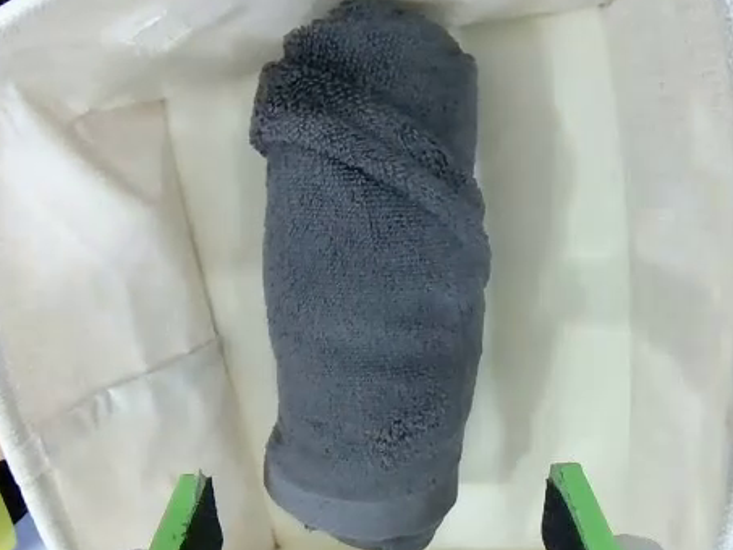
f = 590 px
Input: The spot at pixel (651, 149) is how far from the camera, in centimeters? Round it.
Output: Looks like 18 cm.
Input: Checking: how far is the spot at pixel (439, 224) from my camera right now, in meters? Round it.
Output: 0.18 m.
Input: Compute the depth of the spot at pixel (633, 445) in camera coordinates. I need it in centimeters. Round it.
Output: Depth: 24 cm.
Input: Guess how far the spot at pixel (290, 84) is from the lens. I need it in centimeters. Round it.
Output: Around 18 cm.
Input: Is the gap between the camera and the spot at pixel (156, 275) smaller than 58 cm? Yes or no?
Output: yes
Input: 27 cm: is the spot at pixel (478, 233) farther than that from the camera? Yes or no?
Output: no
